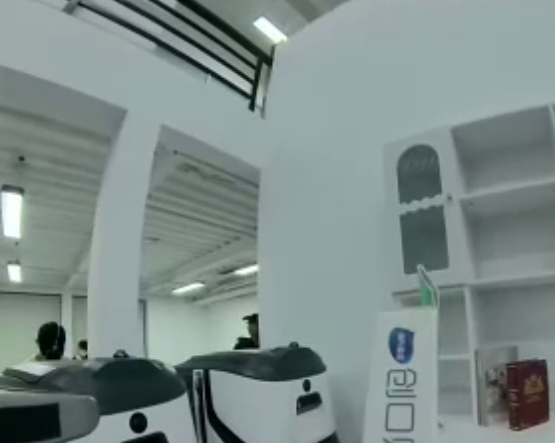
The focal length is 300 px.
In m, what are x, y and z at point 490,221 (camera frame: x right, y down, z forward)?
(0.858, -0.050, 1.058)

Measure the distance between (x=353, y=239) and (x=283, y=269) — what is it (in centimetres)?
55.5

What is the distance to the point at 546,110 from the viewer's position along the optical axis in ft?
2.737

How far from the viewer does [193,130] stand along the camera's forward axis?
7.012 feet

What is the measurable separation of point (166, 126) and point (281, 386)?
1.676 metres

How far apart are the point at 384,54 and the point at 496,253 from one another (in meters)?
1.479

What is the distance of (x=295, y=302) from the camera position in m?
1.808

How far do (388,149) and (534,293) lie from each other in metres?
0.857

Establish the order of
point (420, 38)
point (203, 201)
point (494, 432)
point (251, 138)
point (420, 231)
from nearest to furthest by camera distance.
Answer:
point (494, 432), point (420, 231), point (420, 38), point (251, 138), point (203, 201)

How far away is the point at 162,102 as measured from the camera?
6.626 feet

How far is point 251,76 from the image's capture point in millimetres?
2909

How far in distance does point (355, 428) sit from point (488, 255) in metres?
1.107

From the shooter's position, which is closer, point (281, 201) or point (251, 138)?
point (281, 201)

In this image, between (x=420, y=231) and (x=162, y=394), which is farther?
(x=420, y=231)

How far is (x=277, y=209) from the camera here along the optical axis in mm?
2164

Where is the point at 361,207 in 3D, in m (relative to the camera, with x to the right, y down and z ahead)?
(0.434, -0.086, 1.614)

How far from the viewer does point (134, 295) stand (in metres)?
1.565

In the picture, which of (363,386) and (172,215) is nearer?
(363,386)

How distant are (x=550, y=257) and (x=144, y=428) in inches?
58.04

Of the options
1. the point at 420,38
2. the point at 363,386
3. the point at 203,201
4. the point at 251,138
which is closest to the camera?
the point at 363,386

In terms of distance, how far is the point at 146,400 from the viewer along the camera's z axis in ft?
2.490

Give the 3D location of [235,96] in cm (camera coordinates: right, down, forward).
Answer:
(-38.0, -104.0, 271.2)

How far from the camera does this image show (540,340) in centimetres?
76.0
